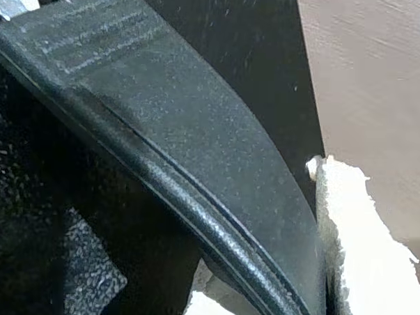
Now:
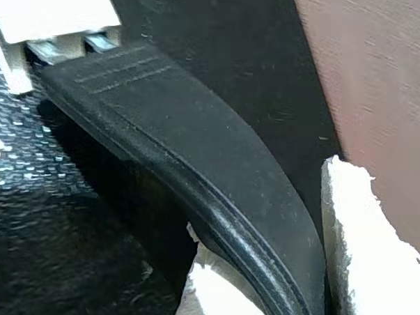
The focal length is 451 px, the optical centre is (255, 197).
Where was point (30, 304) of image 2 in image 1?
moved
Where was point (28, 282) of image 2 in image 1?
moved
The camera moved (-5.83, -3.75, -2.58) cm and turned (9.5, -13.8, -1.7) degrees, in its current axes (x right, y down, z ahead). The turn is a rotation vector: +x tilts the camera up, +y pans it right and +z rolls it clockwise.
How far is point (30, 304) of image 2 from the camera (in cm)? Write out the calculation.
Same point in image 1: it moved, so can't triangulate
Estimated depth ≈ 12.2 cm
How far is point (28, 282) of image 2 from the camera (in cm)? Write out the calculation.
Same point in image 1: it moved, so can't triangulate
Estimated depth ≈ 12.2 cm
